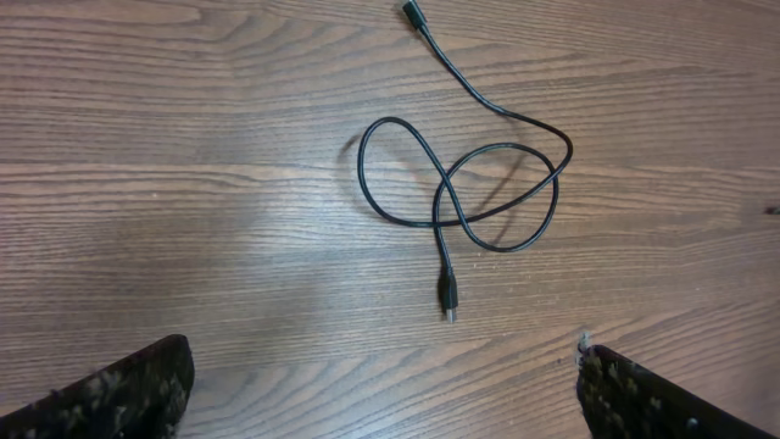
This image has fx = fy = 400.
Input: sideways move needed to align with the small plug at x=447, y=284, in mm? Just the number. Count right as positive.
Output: +51
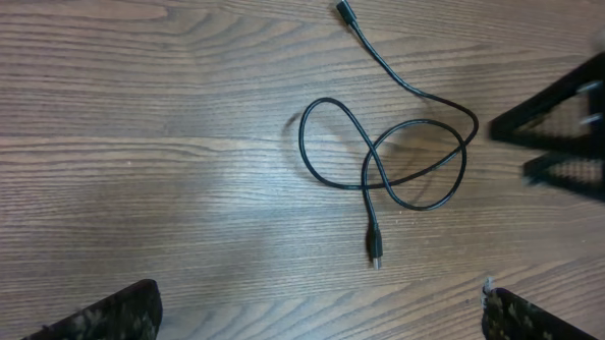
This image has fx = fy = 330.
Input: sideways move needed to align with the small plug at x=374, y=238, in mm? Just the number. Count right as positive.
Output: +51
